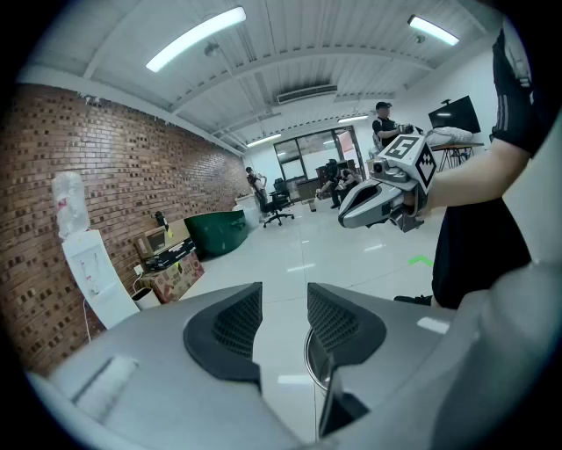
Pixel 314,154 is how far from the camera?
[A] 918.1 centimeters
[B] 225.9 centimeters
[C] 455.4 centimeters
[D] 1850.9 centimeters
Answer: C
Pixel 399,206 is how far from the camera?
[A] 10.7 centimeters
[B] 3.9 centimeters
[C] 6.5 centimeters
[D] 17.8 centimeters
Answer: D
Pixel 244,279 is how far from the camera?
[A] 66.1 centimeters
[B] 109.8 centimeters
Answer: B
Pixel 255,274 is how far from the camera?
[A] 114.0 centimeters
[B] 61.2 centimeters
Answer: A
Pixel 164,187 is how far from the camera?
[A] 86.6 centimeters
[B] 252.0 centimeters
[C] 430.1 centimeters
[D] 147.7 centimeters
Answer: D
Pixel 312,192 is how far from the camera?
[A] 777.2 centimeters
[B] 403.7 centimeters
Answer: B
